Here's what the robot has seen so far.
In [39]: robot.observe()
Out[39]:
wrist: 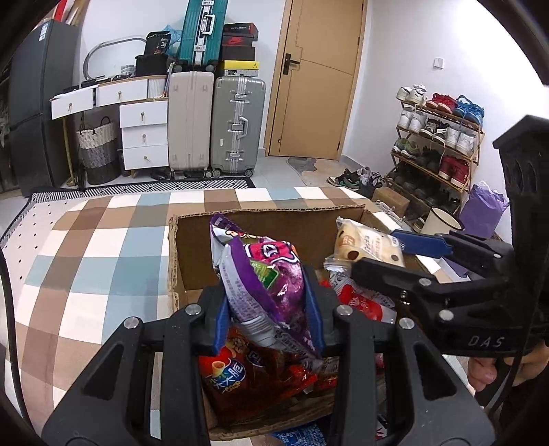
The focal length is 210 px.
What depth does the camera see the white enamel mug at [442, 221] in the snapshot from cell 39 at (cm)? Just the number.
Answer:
109
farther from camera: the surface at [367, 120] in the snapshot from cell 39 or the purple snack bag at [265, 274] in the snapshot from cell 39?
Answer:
surface at [367, 120] in the snapshot from cell 39
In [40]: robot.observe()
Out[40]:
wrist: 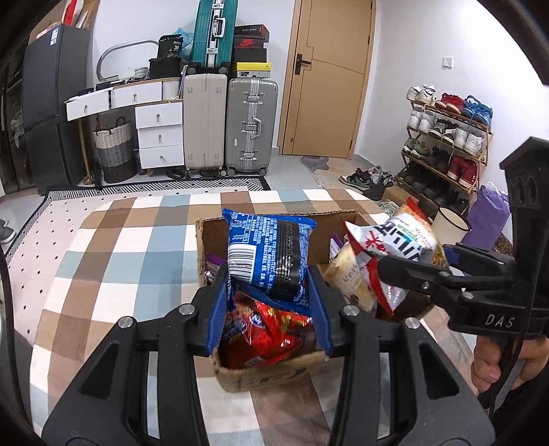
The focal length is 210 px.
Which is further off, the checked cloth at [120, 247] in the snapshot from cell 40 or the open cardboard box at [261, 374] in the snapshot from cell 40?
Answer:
checked cloth
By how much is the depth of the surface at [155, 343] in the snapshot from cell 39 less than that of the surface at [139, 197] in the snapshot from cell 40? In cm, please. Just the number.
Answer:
44
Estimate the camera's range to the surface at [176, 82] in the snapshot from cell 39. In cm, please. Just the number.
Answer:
127
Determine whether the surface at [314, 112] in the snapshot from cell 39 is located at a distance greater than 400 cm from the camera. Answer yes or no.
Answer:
No
